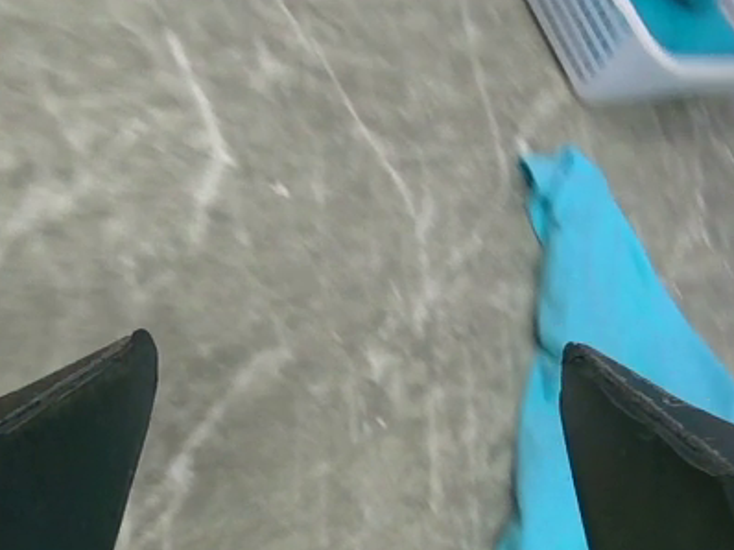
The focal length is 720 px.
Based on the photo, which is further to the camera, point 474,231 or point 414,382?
point 474,231

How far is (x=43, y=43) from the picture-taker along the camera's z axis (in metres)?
0.42

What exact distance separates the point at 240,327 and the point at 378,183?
0.15m

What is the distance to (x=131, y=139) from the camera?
424mm

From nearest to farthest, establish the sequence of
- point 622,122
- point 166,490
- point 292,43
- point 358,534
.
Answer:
1. point 166,490
2. point 358,534
3. point 292,43
4. point 622,122

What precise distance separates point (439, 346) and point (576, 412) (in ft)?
1.09

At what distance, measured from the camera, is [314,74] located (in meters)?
0.51

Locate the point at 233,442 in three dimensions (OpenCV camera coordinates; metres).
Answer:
(-0.070, 0.087, 0.379)

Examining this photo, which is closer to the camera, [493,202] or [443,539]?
[443,539]

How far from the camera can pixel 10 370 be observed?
0.34 metres

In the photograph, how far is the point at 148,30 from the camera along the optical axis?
46.1cm

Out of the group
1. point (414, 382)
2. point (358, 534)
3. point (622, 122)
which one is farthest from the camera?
point (622, 122)

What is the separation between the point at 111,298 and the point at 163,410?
0.213 feet

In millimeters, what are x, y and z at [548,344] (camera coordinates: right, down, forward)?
(129, 49, 508)

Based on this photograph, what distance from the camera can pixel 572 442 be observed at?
0.455 feet

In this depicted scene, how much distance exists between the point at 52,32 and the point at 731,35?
688 millimetres

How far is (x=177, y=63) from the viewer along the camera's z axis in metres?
0.46

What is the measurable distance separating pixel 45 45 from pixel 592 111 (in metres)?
0.47

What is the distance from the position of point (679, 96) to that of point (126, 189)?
58.3 centimetres

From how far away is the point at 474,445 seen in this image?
0.45m

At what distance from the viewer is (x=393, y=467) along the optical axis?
41.7cm

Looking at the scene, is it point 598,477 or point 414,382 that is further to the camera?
point 414,382

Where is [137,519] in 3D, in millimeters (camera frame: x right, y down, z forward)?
(-108, 115, 342)
